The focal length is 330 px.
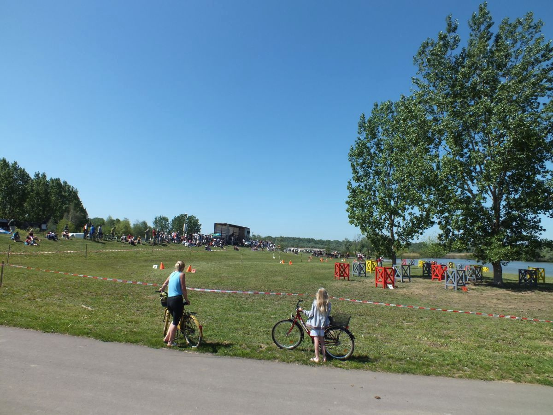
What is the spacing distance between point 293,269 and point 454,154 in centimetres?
1631

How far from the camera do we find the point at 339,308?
43.6 feet

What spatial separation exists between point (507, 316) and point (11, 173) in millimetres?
98575

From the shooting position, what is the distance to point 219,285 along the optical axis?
18281mm

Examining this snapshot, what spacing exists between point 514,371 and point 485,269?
42.6 metres

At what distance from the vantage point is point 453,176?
23969mm

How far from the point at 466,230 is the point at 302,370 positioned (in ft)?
71.1

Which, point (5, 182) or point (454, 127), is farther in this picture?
point (5, 182)

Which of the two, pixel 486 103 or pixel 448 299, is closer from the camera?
pixel 448 299

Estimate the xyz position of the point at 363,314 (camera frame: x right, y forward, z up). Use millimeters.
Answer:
(3224, 12273, -3959)

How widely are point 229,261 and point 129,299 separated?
882 inches

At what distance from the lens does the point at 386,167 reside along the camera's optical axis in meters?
33.5

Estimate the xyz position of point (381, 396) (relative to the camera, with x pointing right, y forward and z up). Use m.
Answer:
(1.68, 5.30, -3.03)

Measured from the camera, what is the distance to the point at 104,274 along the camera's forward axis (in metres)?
20.1

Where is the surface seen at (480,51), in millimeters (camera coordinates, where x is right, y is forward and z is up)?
(15103, 24438, 11527)

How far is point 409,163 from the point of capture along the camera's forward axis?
2880cm

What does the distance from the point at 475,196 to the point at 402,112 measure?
35.4 feet

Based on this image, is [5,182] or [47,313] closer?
[47,313]

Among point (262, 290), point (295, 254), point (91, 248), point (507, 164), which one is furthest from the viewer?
point (295, 254)

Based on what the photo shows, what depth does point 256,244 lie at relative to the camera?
7406cm

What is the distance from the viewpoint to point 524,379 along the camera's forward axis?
6418 mm

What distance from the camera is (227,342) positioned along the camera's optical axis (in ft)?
25.3

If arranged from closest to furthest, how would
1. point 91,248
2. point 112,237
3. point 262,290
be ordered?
point 262,290
point 91,248
point 112,237
